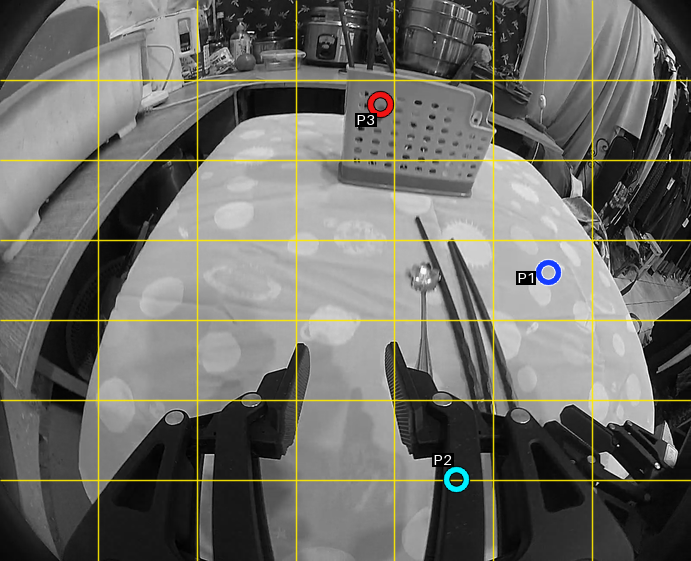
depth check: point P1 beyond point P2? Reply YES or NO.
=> YES
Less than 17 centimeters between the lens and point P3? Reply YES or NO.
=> NO
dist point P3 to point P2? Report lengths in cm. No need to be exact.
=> 29 centimeters
